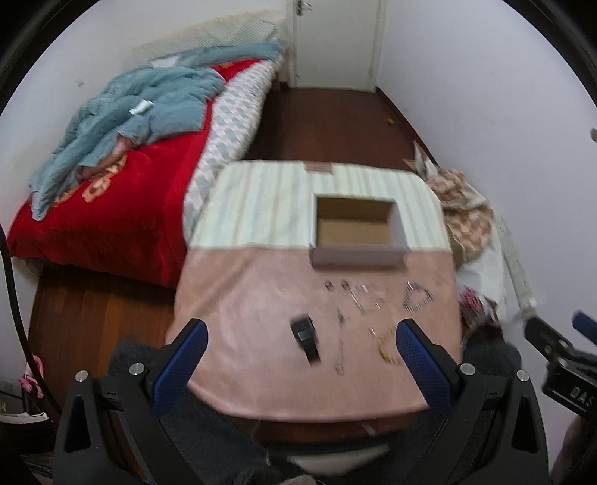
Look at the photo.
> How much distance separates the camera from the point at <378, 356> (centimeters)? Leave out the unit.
35.7
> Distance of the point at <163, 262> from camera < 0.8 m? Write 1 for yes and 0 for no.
1
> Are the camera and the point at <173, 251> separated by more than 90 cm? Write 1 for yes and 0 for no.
0
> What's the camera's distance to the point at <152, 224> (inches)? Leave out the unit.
18.8
